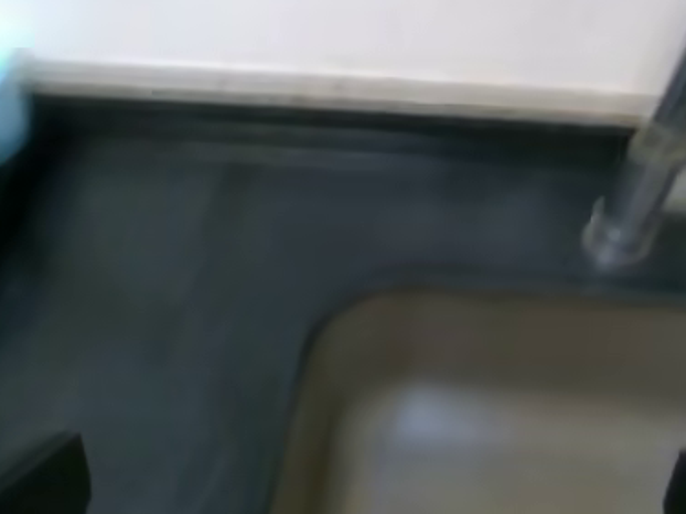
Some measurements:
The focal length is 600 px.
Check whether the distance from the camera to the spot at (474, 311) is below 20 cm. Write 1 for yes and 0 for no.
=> 0
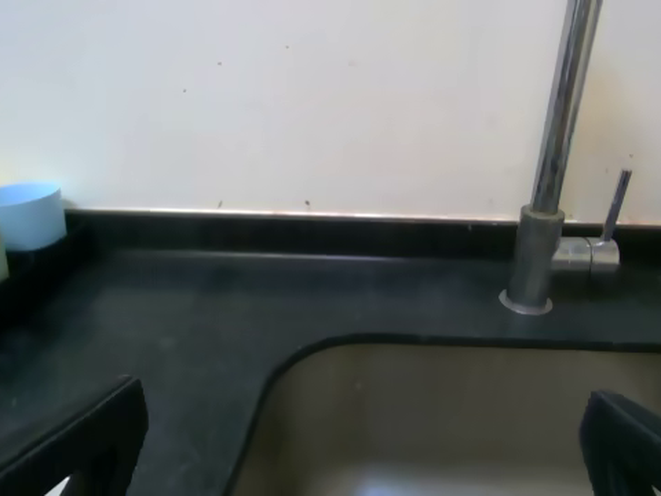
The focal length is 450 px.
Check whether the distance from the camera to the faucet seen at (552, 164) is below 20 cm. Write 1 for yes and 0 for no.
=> 0
